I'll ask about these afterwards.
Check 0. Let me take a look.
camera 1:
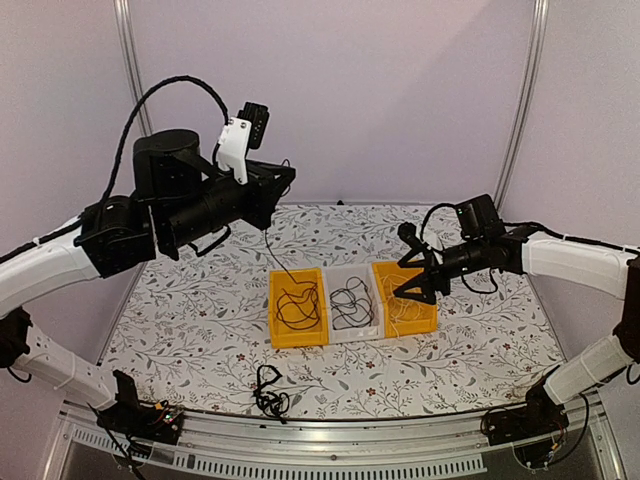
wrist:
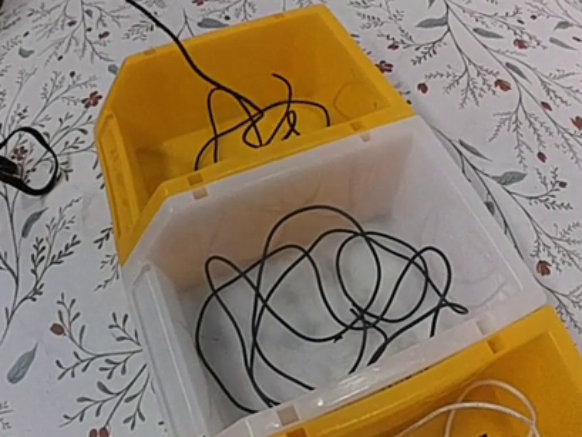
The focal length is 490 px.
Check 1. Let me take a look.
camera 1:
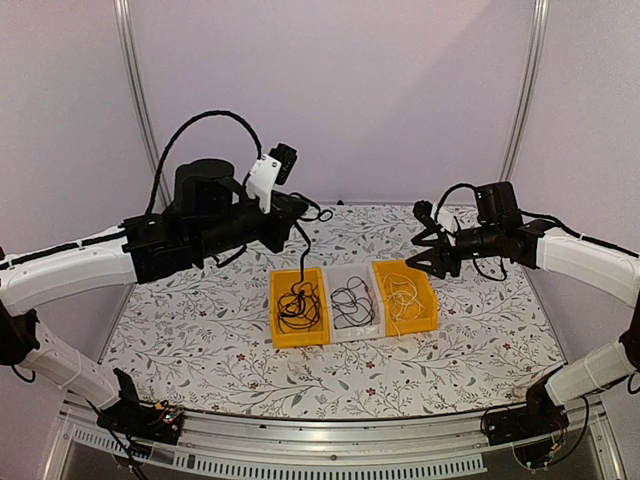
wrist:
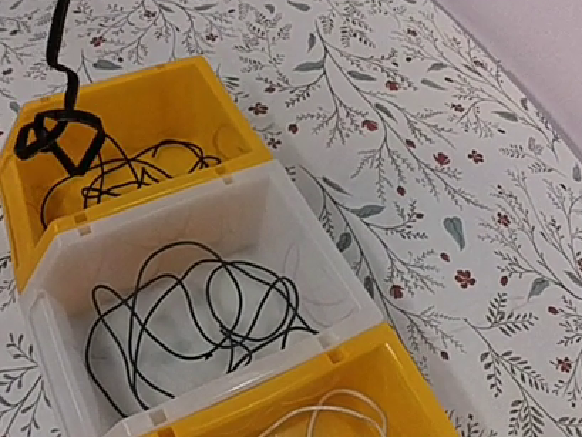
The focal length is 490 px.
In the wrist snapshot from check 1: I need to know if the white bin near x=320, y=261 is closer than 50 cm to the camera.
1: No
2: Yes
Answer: 2
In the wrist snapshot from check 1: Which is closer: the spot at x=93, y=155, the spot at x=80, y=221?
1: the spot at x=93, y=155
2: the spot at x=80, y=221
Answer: 2
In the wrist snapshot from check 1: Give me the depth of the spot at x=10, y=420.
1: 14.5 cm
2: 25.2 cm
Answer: 2
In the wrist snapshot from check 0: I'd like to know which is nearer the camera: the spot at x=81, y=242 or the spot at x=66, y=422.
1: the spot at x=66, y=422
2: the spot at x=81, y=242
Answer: 1
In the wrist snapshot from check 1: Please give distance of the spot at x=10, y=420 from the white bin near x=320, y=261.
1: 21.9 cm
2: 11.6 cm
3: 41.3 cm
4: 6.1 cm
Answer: 1
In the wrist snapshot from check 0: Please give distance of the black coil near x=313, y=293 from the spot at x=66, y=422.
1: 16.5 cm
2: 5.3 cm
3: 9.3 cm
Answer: 1
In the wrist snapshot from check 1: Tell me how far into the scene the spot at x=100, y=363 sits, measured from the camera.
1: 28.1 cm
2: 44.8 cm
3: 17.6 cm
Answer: 1
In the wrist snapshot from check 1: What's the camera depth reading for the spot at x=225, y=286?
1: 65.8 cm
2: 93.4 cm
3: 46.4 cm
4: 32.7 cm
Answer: 4
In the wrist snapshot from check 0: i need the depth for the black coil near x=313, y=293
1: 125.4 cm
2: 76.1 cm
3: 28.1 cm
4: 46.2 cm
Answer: 3
